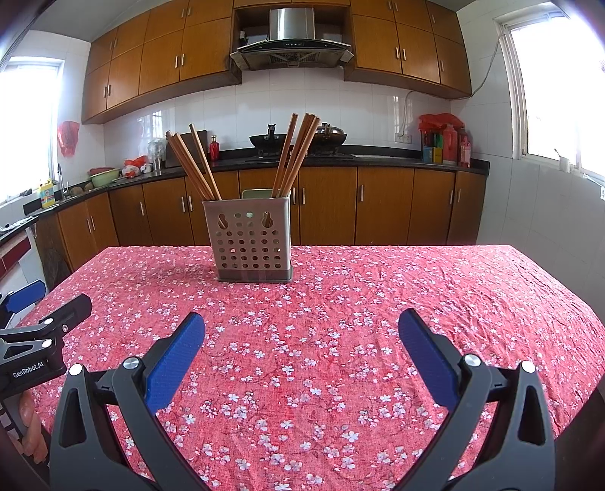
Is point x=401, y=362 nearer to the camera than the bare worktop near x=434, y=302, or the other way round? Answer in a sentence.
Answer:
In the depth comparison of the bare worktop near x=434, y=302 and point x=401, y=362, the closer one is point x=401, y=362.
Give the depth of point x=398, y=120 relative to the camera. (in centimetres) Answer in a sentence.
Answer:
Seen from the camera, point x=398, y=120 lies at a depth of 177 cm.
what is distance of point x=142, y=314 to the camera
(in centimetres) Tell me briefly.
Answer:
Along the camera's viewing axis, point x=142, y=314 is 29 cm out.
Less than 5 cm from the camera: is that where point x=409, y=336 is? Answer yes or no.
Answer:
no
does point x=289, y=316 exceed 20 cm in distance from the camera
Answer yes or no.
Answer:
yes
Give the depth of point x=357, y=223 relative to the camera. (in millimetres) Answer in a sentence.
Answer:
The estimated depth of point x=357, y=223 from the camera is 1548 mm.
